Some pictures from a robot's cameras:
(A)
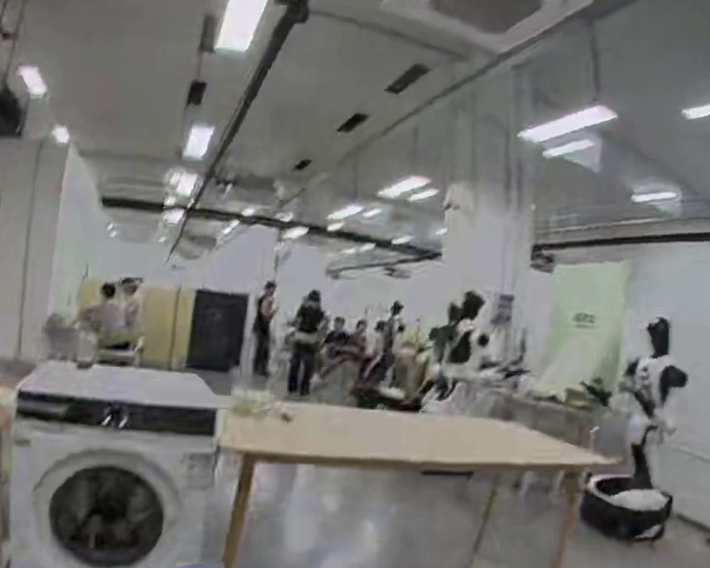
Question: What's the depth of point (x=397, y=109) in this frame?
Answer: Around 9.18 m

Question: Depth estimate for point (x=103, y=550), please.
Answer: Around 1.17 m

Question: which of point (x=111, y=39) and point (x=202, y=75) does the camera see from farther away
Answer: Point (x=202, y=75)

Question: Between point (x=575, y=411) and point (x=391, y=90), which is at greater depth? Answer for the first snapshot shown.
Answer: Point (x=391, y=90)

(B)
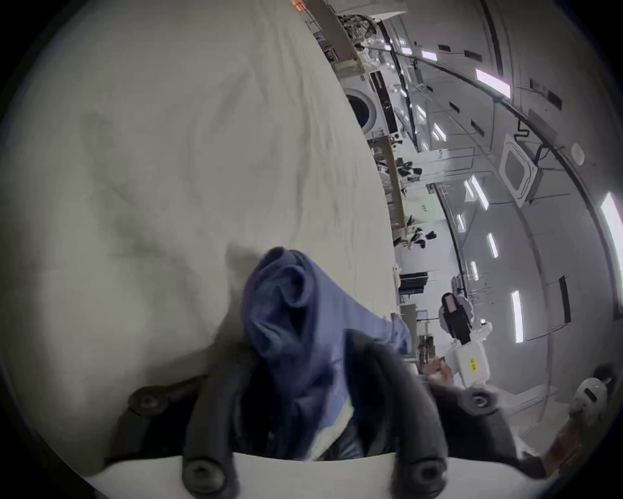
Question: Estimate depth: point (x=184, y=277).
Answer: Around 0.07 m

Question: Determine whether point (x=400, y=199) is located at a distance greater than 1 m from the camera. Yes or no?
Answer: Yes

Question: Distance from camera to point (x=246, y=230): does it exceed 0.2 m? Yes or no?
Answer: No

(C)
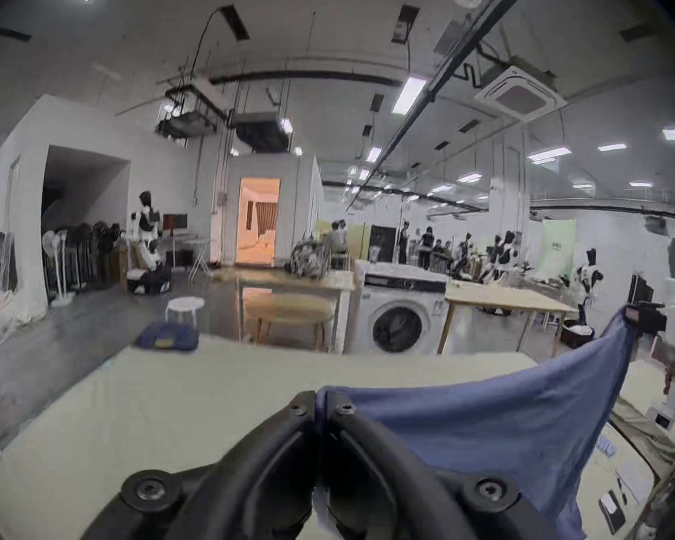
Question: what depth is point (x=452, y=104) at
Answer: Around 5.32 m

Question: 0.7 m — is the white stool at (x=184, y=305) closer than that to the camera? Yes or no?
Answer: No

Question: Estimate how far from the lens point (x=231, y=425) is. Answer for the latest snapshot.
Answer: Around 0.49 m

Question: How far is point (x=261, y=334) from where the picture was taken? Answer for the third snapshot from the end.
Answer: Around 7.95 m

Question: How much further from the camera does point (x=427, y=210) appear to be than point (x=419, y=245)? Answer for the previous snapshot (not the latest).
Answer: Around 0.81 m

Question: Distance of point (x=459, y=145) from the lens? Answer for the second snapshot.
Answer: Around 5.05 m

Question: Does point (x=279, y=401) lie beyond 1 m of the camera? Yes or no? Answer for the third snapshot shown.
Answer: No

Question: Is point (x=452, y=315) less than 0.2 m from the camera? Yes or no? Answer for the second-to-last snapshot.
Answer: No

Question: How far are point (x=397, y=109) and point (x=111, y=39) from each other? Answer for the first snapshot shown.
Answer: Around 5.11 m

